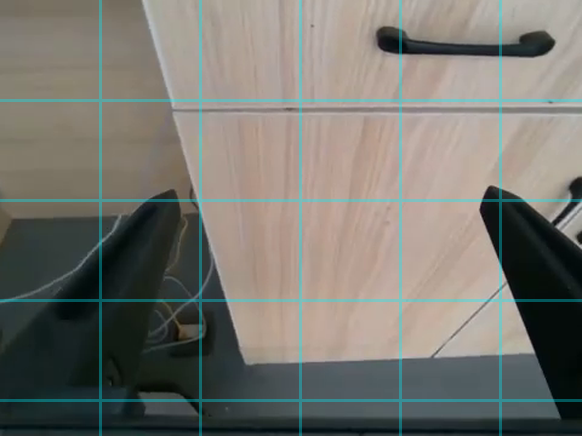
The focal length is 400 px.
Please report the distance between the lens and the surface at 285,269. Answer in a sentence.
The surface at 285,269 is at a depth of 21.1 inches.
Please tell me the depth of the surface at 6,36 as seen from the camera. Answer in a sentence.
Seen from the camera, the surface at 6,36 lies at a depth of 29.7 inches.
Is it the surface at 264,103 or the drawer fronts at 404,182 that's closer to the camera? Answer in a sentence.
Comparing the surface at 264,103 and the drawer fronts at 404,182, the smaller distance from the camera belongs to the surface at 264,103.
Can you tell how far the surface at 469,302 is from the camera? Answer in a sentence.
The distance from the camera to the surface at 469,302 is 24.5 inches.
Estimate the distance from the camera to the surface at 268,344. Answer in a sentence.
In camera coordinates, the surface at 268,344 has a depth of 31.5 inches.
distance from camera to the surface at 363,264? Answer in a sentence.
The picture puts the surface at 363,264 at a depth of 20.4 inches.
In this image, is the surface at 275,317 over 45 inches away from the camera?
no
